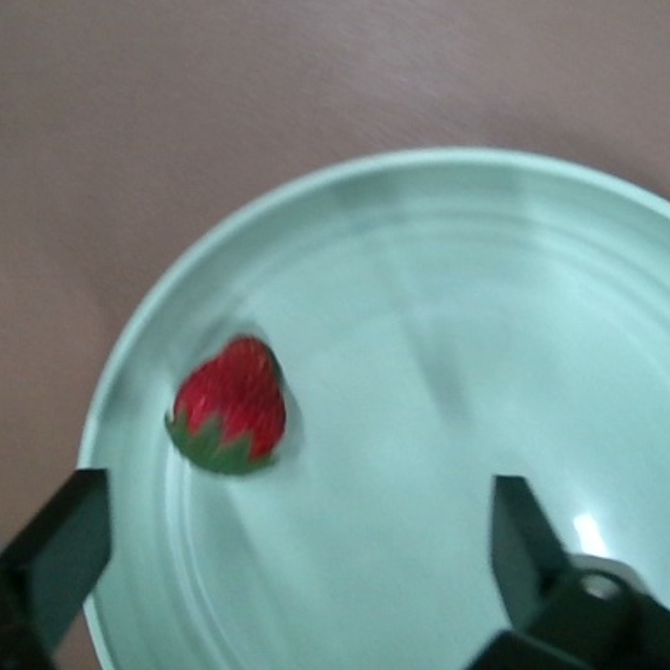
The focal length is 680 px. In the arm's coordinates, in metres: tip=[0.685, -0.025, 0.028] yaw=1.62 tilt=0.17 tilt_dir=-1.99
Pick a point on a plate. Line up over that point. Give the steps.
Plate: pixel (564, 358)
Spot straight below the gripper: (321, 480)
Gap right in the image ≈ 0.067 m
Gap up in the image ≈ 0.035 m
Image right, in the arm's axes = (cos(yaw), sin(yaw)) = (cos(1.62), sin(1.62)) = (-0.049, 0.999)
Image up, in the arm's axes = (-sin(yaw), cos(yaw)) = (-0.999, -0.049)
Move = gap right × image right + gap up × image up = 0.067 × (-0.049, 0.999) + 0.035 × (-0.999, -0.049) = (-0.038, 0.065) m
Target = tip + move = (0.685, -0.025) + (-0.038, 0.065) = (0.647, 0.040) m
Distance to move = √((-0.038)² + 0.065²) = 0.075 m
Lined up before the move (within 0.02 m)? 0.075 ≥ 0.02, so no
